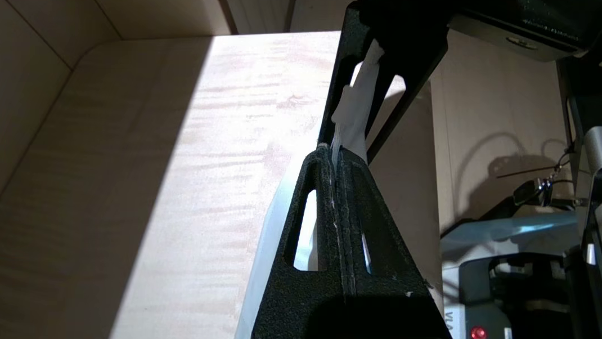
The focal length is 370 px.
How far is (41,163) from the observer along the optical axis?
320 millimetres

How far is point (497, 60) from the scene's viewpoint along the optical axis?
1.23 metres

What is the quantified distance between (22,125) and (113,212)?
134 millimetres

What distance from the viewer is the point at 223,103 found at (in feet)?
1.05

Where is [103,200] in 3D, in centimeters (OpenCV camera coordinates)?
(-15.8, 2.5, 29.0)

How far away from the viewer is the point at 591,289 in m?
0.37

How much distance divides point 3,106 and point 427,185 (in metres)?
0.35

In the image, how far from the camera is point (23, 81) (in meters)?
0.33

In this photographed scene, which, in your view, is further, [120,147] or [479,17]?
[120,147]

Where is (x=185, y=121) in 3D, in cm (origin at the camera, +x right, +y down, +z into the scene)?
(-10.0, -4.1, 31.7)

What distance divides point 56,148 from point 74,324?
16.4 cm

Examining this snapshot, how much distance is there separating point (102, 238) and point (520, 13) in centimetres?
28.7

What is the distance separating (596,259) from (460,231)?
394 mm

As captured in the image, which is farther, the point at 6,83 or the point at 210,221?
the point at 6,83

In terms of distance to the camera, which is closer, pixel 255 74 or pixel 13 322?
pixel 13 322

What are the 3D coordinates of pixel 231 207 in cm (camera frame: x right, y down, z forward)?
(-5.1, 2.8, 26.8)

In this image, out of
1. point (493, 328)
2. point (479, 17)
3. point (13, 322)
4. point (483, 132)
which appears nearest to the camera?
point (479, 17)

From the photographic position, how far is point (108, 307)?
24.4 cm

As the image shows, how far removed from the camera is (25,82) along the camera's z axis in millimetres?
329

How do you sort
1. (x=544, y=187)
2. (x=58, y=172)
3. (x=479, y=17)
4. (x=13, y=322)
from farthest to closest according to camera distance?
(x=544, y=187)
(x=58, y=172)
(x=13, y=322)
(x=479, y=17)

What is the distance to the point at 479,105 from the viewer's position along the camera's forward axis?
3.773 feet

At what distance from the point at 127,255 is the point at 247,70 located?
0.19 meters

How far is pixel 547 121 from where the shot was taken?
3.591ft
